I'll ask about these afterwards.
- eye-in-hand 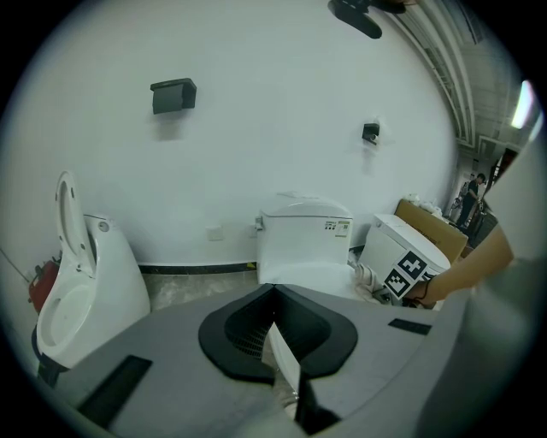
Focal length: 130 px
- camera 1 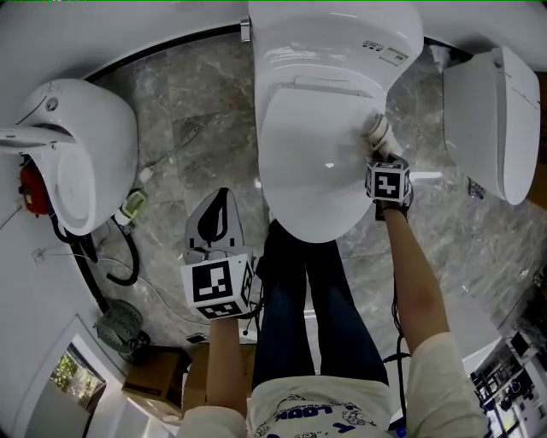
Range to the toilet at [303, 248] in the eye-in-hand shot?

50.3 centimeters

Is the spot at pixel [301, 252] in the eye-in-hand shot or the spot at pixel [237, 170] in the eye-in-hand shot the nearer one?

the spot at pixel [301, 252] in the eye-in-hand shot

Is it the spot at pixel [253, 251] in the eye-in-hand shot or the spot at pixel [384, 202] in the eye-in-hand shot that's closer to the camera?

the spot at pixel [253, 251] in the eye-in-hand shot

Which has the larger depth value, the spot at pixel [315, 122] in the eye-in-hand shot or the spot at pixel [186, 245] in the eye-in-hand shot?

the spot at pixel [186, 245] in the eye-in-hand shot

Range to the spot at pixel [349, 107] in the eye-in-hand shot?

59.1 centimeters

